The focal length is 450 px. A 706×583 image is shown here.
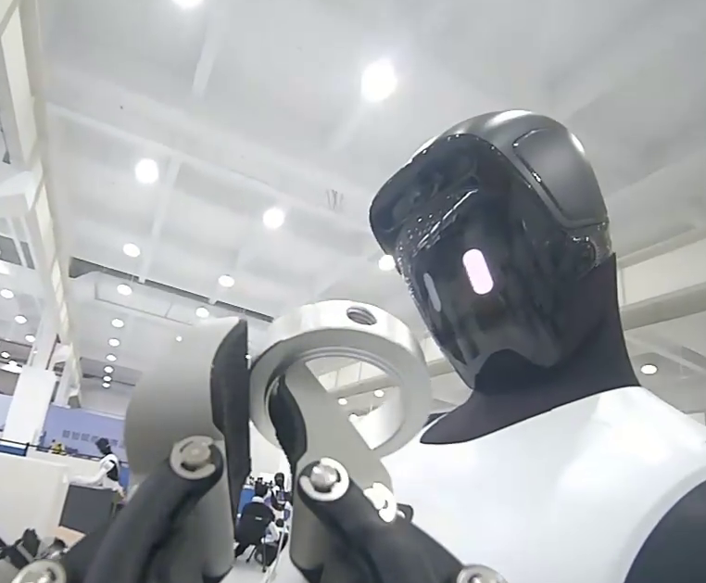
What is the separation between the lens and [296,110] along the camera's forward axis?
4493mm

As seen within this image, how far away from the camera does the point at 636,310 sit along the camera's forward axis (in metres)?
5.109

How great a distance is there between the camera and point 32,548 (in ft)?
1.132

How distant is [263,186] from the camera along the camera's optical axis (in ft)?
16.947

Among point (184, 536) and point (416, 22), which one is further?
point (416, 22)

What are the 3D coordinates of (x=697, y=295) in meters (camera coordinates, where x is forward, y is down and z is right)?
(4.596, 0.049, 3.115)

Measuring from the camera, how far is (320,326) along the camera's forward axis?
0.384 ft

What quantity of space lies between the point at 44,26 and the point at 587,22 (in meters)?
4.440

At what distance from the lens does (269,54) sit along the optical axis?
13.331ft

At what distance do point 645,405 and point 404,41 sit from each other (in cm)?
413.1

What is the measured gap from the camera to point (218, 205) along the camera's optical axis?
18.394ft

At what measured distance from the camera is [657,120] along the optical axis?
4.054 metres

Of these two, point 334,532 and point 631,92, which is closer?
point 334,532

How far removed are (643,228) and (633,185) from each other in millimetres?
581

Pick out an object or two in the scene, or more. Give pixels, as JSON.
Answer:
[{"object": "large silver ring", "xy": [364, 365]}]

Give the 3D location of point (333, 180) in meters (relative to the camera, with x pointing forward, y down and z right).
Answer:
(5.151, -1.207, -0.231)

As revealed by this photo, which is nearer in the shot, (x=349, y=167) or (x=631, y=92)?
(x=631, y=92)

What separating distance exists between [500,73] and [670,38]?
1.117 metres
